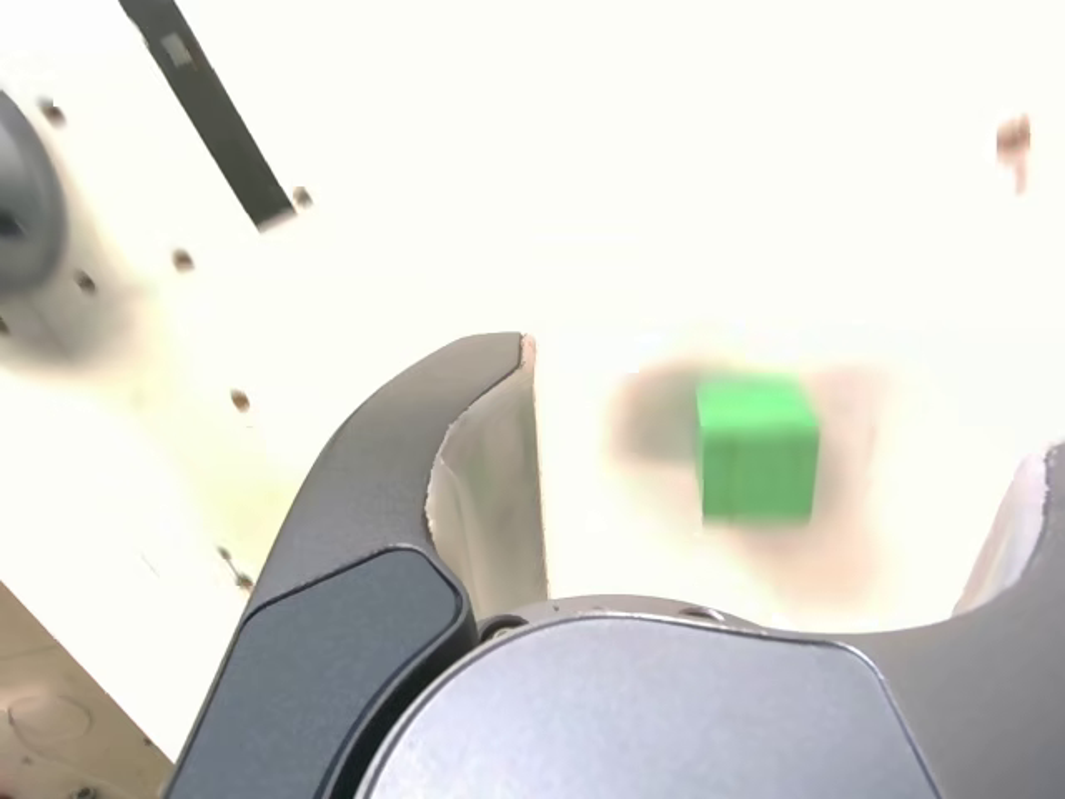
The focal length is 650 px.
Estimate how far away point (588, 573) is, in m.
0.321
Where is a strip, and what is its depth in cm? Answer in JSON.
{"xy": [208, 109], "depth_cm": 24.5}
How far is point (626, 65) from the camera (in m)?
0.218
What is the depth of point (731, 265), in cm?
24.3
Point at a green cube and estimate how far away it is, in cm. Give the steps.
Pixel: (759, 446)
Edge pixels: (757, 373), (757, 525)
Size in pixels = 525 - 373 = 152 px
Actual size: about 6.0 cm
Distance from the camera = focal length * actual size / size in pixels = 650 * 6.0 / 152 = 25.7 cm
